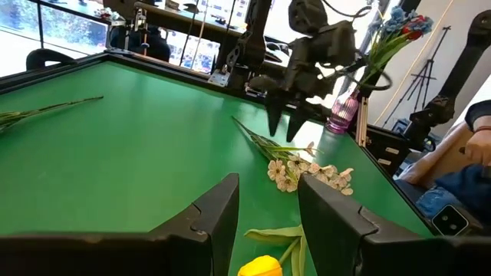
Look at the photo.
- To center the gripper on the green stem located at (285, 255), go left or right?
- Easy: right.
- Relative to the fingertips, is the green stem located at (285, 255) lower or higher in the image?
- In the image, the green stem located at (285, 255) appears lower than the fingertips.
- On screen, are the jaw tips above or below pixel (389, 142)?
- In the shot, the jaw tips are below pixel (389, 142).
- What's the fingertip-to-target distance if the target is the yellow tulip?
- About 159mm from the yellow tulip.
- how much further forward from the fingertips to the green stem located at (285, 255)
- That'd be 122mm.
